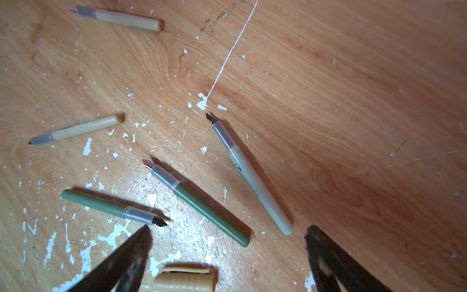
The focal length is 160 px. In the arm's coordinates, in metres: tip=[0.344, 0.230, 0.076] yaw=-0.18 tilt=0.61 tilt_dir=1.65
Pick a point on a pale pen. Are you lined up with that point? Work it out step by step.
Pale pen: pixel (250, 174)
Spot straight below the gripper: (238, 207)
Gap right in the picture ~ 0.013 m
Gap up in the picture ~ 0.030 m
Picture right, in the arm's axes = (cos(yaw), sin(yaw)) = (cos(-0.18), sin(-0.18)) = (0.984, -0.179)
Picture up, in the arm's axes = (-sin(yaw), cos(yaw)) = (0.179, 0.984)
Move = gap right * picture right + gap up * picture up = 0.013 * (0.984, -0.179) + 0.030 * (0.179, 0.984) = (0.018, 0.027) m
Goal = tip + move = (0.344, 0.230) + (0.018, 0.027) = (0.362, 0.257) m
Length of the move = sqrt(0.018**2 + 0.027**2) = 0.032 m
Lined up (within 0.02 m)? 0.032 >= 0.02, so no
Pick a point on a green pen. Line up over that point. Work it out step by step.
Green pen: pixel (199, 202)
Spot straight below the gripper: (238, 207)
Gap right in the picture ~ -0.034 m
Gap up in the picture ~ 0.005 m
Picture right, in the arm's axes = (cos(yaw), sin(yaw)) = (cos(-0.18), sin(-0.18)) = (0.984, -0.179)
Picture up, in the arm's axes = (-sin(yaw), cos(yaw)) = (0.179, 0.984)
Move = gap right * picture right + gap up * picture up = -0.034 * (0.984, -0.179) + 0.005 * (0.179, 0.984) = (-0.033, 0.011) m
Goal = tip + move = (0.344, 0.230) + (-0.033, 0.011) = (0.311, 0.241) m
Length of the move = sqrt((-0.033)**2 + 0.011**2) = 0.035 m
Already lined up (within 0.02 m)? 0.035 >= 0.02, so no
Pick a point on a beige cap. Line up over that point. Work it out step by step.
Beige cap: pixel (182, 278)
Spot straight below the gripper: (238, 207)
Gap right in the picture ~ -0.049 m
Gap up in the picture ~ -0.058 m
Picture right, in the arm's axes = (cos(yaw), sin(yaw)) = (cos(-0.18), sin(-0.18)) = (0.984, -0.179)
Picture up, in the arm's axes = (-sin(yaw), cos(yaw)) = (0.179, 0.984)
Move = gap right * picture right + gap up * picture up = -0.049 * (0.984, -0.179) + (-0.058) * (0.179, 0.984) = (-0.059, -0.048) m
Goal = tip + move = (0.344, 0.230) + (-0.059, -0.048) = (0.285, 0.182) m
Length of the move = sqrt((-0.059)**2 + (-0.048)**2) = 0.076 m
Already lined up (within 0.02 m)? 0.076 >= 0.02, so no
